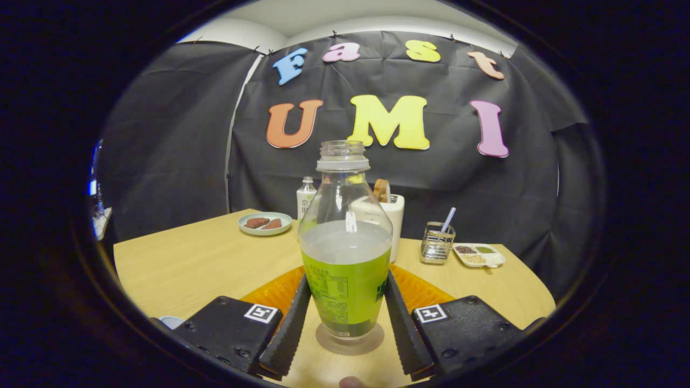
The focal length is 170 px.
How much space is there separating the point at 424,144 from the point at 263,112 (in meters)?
0.85

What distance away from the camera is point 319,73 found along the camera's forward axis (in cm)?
68.6

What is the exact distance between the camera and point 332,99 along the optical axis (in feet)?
2.27

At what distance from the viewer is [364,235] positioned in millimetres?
96

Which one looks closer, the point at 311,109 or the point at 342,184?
the point at 342,184

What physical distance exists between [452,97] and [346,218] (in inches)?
32.04

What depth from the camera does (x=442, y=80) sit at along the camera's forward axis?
0.53m

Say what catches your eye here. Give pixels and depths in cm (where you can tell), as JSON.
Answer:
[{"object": "orange coaster", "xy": [420, 288], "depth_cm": 9.7}, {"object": "white vessel", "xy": [394, 221]}, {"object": "bottle", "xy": [345, 248], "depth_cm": 9.2}, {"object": "table", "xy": [183, 264]}]

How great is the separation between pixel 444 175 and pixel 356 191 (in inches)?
23.97

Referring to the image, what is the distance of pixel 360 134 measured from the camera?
675 millimetres

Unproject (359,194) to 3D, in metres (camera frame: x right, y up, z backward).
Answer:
(0.006, 0.002, -0.103)

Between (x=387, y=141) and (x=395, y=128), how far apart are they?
7.4 centimetres

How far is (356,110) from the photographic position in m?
0.67

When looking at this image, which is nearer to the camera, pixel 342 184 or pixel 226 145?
pixel 342 184

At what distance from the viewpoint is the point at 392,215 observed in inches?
14.74

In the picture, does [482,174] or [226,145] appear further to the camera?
[226,145]

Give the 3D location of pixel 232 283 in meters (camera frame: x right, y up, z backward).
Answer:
(-0.238, -0.200, -0.244)

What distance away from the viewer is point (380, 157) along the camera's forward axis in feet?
2.17
